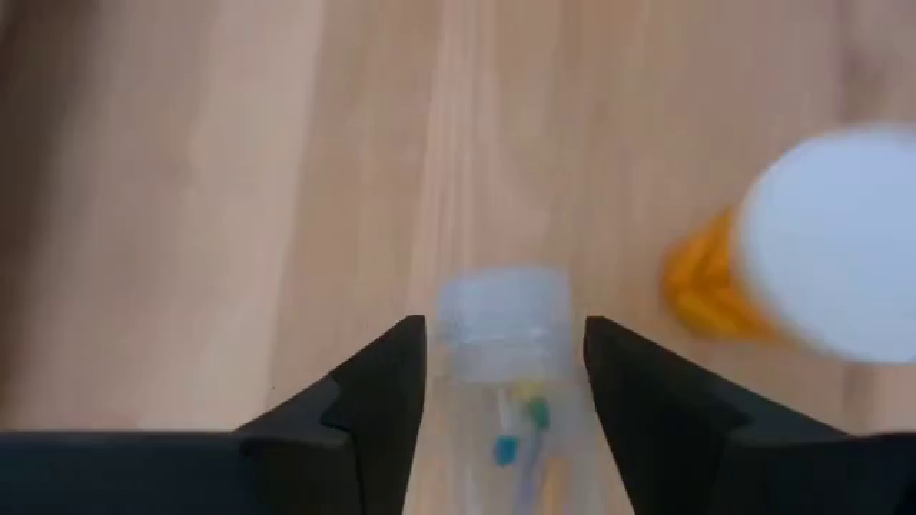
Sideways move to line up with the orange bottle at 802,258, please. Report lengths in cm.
right 5.2

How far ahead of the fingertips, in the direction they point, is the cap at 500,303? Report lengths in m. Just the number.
0.042

